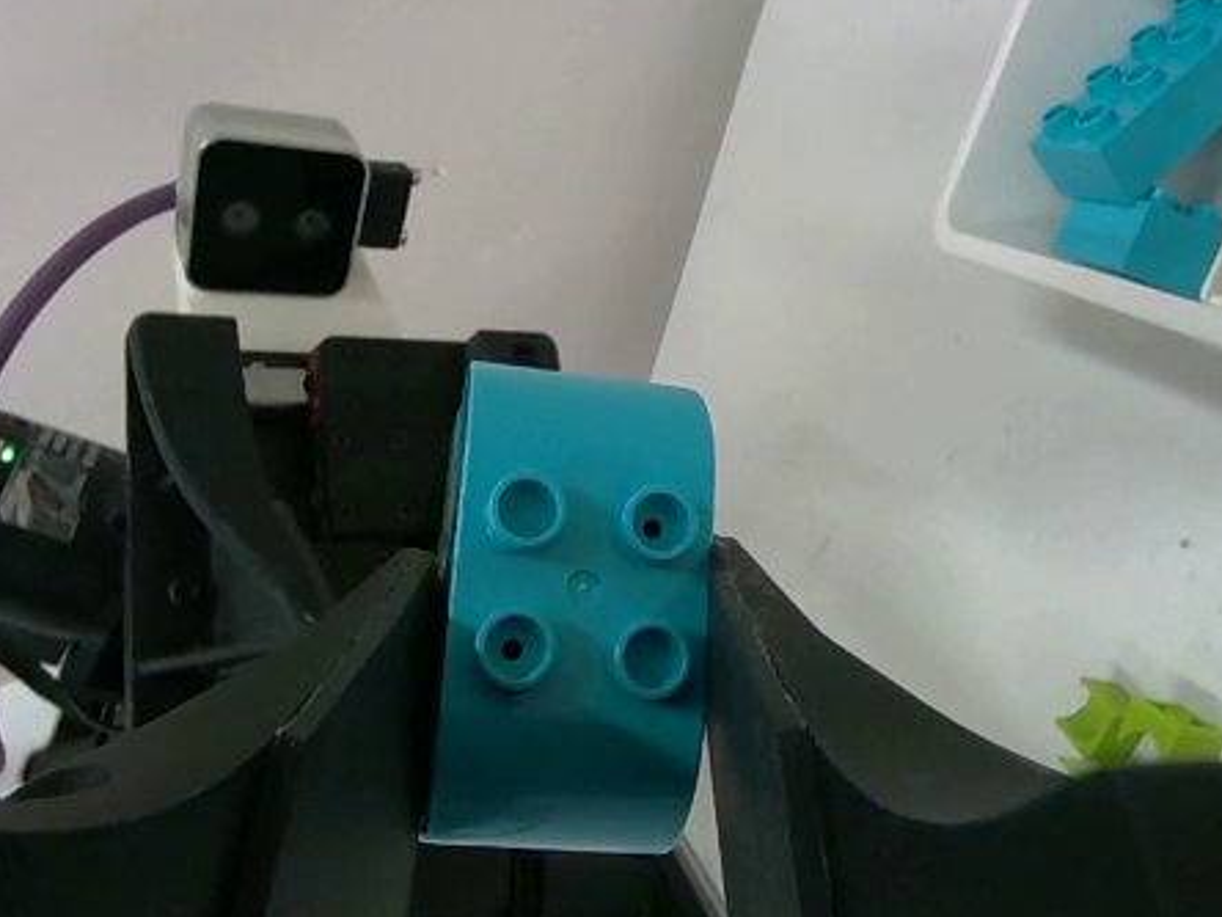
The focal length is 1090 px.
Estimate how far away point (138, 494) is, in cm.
23.0
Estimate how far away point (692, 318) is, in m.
0.677
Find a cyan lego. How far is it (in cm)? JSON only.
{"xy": [584, 486], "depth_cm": 13.2}
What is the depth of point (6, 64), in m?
0.656
